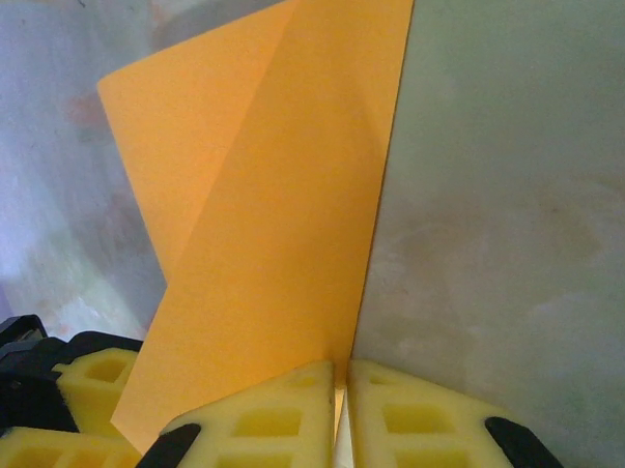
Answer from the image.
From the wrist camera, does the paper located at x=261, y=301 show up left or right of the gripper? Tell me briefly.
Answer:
Going by the photo, left.
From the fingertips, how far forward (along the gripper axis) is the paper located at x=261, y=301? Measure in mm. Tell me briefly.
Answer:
5 millimeters more.
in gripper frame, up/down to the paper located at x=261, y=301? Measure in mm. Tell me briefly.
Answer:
It's 18 millimeters up.
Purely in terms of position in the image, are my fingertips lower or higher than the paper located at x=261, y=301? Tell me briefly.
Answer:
In the image, the fingertips appear lower than the paper located at x=261, y=301.
